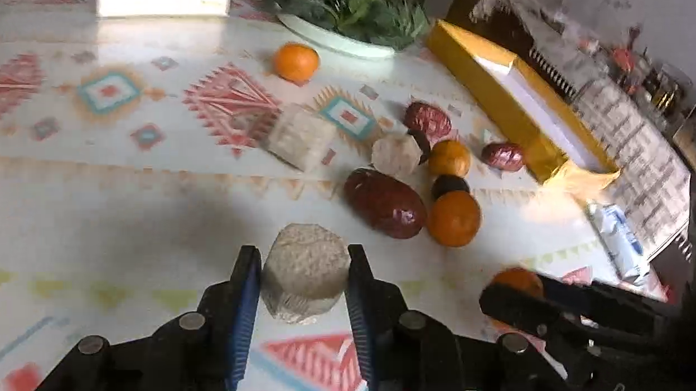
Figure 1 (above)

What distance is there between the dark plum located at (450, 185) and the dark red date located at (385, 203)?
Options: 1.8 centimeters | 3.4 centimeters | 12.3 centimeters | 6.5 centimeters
6.5 centimeters
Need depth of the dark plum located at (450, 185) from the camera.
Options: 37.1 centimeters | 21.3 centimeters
21.3 centimeters
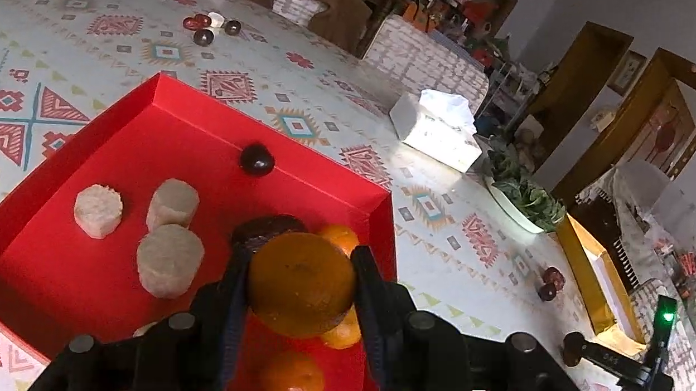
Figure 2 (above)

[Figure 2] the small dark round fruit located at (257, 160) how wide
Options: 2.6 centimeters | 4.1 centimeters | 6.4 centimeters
2.6 centimeters
